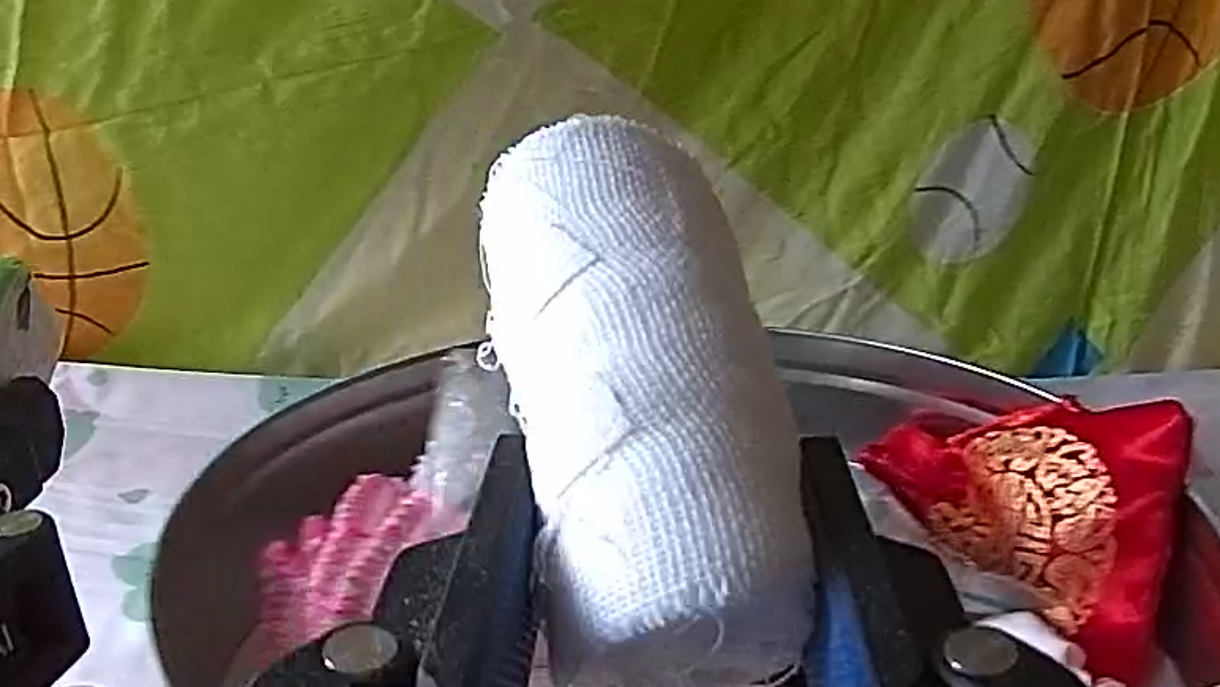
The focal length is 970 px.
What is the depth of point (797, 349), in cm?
34.9
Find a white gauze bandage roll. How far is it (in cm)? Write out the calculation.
Position in the image: (627, 335)
Endpoints: (523, 429), (780, 382)
Apparent span = √((780 - 523)² + (429 - 382)²) = 261 px
Physical span ≈ 3.1 cm
Distance from the camera = focal length × physical span / apparent span = 970 × 3.1 / 261 = 11.5 cm
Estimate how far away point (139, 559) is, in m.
0.297
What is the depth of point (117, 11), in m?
0.371
